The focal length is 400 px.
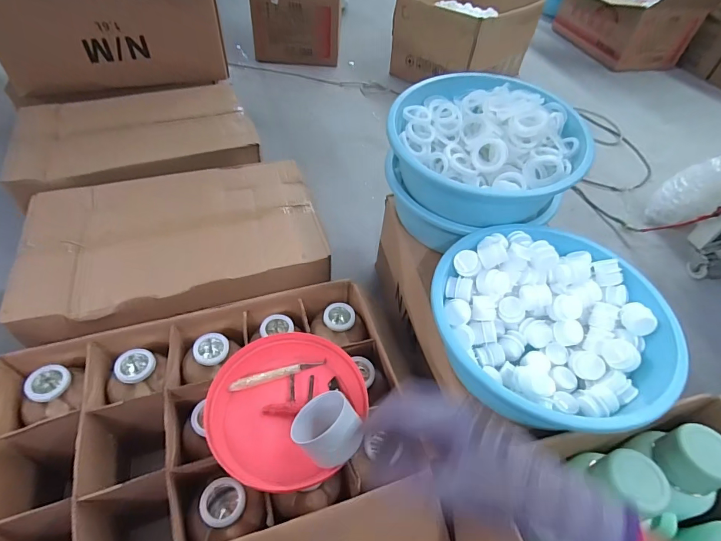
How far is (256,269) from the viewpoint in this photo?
80.4cm

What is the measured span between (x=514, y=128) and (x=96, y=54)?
1.124 m

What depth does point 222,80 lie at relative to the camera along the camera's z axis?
127.0cm

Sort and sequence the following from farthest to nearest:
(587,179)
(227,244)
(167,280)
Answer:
(587,179) → (227,244) → (167,280)

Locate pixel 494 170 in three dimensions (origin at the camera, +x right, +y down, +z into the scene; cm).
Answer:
(24.2, -18.1, 72.2)

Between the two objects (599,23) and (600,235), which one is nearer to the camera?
(600,235)

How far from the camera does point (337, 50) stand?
6.232ft

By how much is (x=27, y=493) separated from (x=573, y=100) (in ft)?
8.715

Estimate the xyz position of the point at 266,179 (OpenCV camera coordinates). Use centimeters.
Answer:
(-22.7, -22.1, 96.4)

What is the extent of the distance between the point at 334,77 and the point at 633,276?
173.2cm

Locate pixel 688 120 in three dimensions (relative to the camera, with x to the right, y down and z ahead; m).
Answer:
(1.545, -0.708, 1.877)

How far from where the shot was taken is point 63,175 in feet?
3.093

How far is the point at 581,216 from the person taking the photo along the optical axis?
1408 millimetres

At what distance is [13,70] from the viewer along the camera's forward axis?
3.537 ft

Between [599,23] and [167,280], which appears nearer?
[167,280]

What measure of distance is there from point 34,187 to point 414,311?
89.6 cm

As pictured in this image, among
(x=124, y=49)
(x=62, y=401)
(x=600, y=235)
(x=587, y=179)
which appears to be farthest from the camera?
(x=587, y=179)

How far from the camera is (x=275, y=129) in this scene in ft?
5.284

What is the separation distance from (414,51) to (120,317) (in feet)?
5.434

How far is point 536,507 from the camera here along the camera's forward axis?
234mm

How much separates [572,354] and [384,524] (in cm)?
39.1

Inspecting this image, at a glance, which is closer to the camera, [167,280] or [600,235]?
[167,280]

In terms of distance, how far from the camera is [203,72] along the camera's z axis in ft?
4.043
